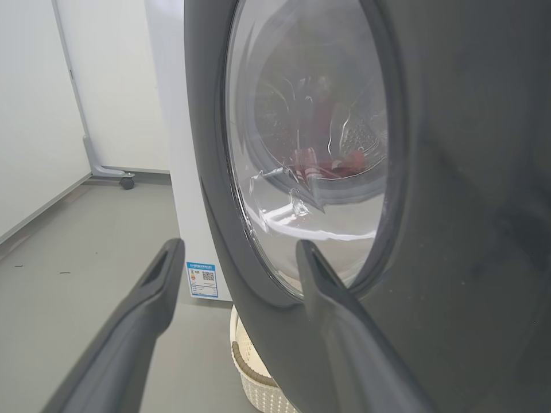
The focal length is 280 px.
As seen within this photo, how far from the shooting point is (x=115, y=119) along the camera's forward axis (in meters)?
1.042

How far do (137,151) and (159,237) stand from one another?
45.0cm

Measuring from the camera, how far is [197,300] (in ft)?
2.135

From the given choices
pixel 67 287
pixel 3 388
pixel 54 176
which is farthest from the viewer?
pixel 54 176

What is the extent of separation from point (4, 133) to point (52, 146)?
17.6 cm

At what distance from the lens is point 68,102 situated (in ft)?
3.186

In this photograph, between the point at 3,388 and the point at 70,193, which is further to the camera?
the point at 70,193

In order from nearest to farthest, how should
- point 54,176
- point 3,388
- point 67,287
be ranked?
point 3,388 < point 67,287 < point 54,176

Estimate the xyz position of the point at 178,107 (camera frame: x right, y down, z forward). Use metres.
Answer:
(-0.147, -0.150, 0.418)

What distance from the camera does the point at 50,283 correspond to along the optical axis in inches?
25.59

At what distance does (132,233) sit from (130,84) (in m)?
0.546

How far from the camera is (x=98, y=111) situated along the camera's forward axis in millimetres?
1031

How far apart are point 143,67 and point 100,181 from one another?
0.525 metres

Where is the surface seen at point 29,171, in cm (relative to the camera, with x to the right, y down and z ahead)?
(-82.6, -12.0, 85.1)

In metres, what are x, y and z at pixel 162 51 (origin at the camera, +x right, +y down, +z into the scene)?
(-0.161, -0.222, 0.391)

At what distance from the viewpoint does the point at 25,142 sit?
2.704 feet

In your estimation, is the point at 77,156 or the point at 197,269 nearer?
the point at 197,269

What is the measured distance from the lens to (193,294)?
2.038ft

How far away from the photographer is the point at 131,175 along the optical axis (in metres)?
1.156

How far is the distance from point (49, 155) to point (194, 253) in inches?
31.13

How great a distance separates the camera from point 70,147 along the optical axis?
101.1 centimetres

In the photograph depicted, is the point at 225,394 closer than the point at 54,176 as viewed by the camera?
Yes

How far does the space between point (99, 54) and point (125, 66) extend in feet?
0.328
